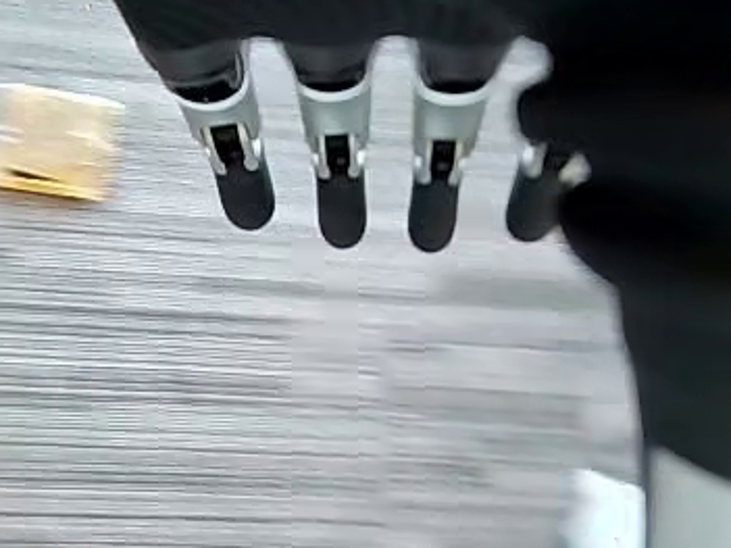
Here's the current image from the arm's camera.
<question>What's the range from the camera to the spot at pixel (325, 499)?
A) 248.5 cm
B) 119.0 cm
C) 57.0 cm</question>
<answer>C) 57.0 cm</answer>
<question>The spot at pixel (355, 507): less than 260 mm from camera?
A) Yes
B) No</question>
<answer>B) No</answer>
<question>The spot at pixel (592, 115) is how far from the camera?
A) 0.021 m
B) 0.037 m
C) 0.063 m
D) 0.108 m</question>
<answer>C) 0.063 m</answer>
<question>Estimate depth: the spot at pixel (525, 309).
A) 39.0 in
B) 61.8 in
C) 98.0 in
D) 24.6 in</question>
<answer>D) 24.6 in</answer>
